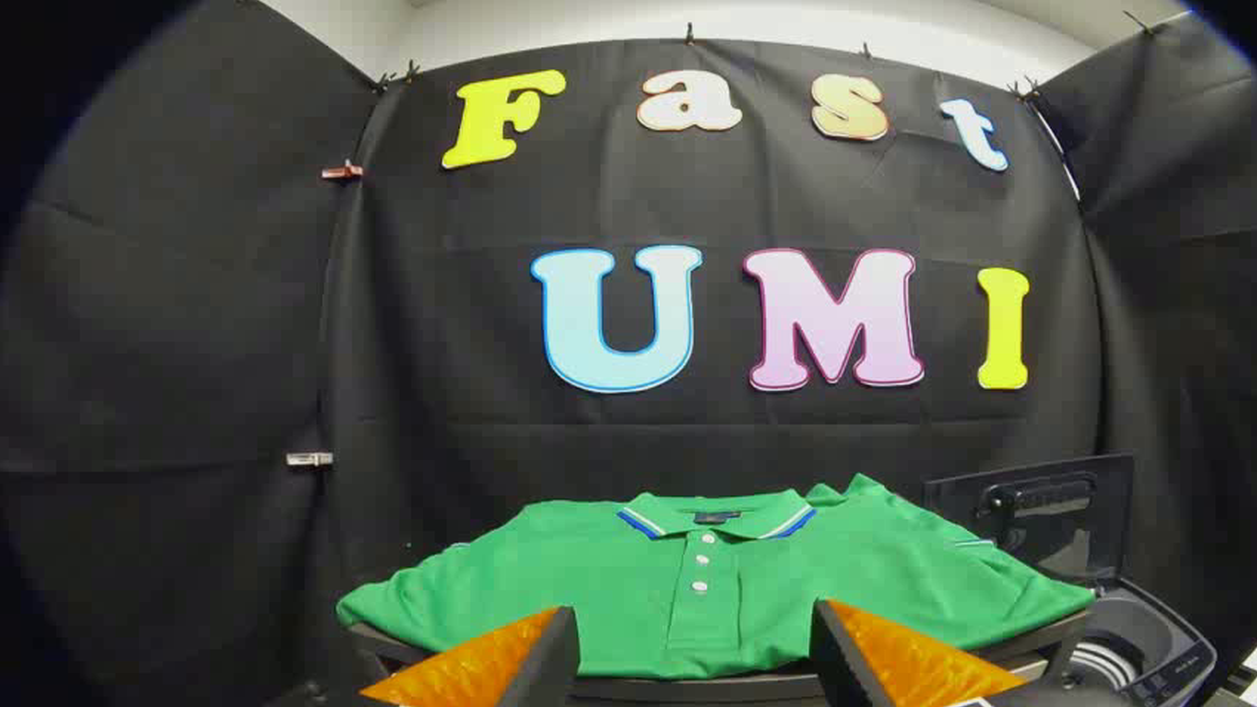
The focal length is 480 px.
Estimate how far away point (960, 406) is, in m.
0.92
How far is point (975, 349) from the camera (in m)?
0.91
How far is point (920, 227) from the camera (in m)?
0.90
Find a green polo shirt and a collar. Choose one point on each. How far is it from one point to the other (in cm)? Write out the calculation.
Green polo shirt: pixel (692, 576), depth: about 27.3 cm
Collar: pixel (778, 512), depth: about 37.9 cm
Gap in the image plane: about 7.1 cm
Depth gap = 37.9 - 27.3 = 10.6 cm
Distance = sqrt(gap in the image plane^2 + depth gap^2) = sqrt(7.1^2 + 10.6^2) = 12.8 cm
